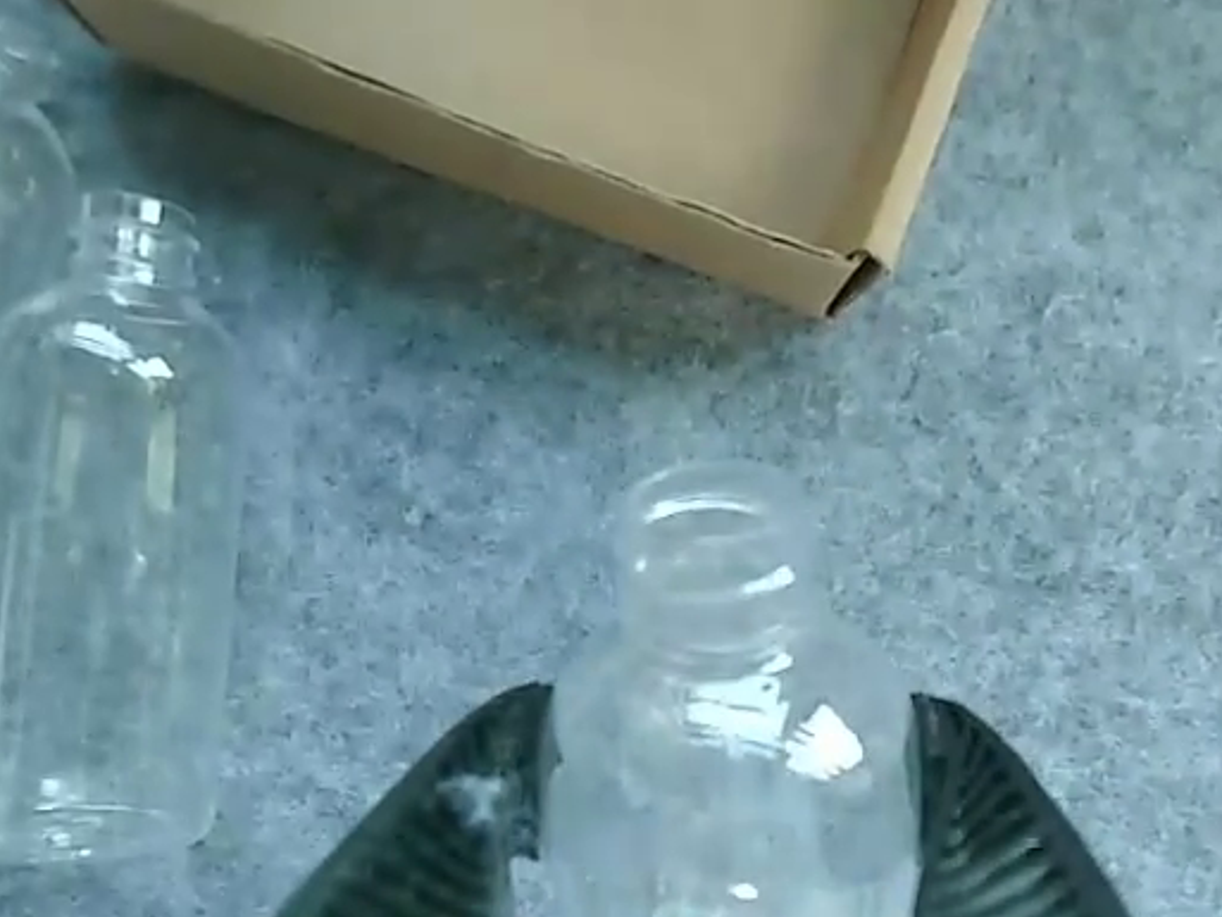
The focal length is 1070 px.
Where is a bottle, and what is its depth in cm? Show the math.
Pixel: (110, 463)
Endpoints: (108, 194), (108, 856)
Span in pixels = 856 - 194 = 662 px
Actual span ≈ 12.5 cm
Distance from the camera = focal length × actual span / span in pixels = 1070 × 12.5 / 662 = 20.2 cm
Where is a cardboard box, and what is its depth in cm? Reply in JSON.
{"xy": [730, 113], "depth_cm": 21.9}
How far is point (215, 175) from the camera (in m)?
0.207
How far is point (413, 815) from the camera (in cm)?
9.7
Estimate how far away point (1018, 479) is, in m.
0.224
